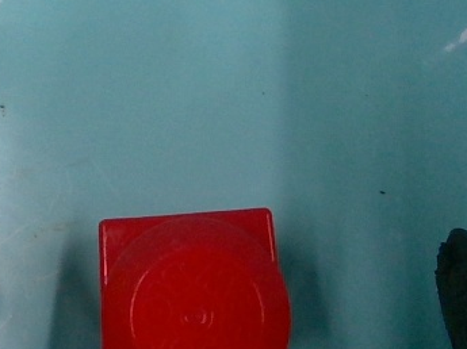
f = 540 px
> How far is it from the fingertips to the red block (cm)?
Measured from the fingertips, the red block is 2.9 cm away.
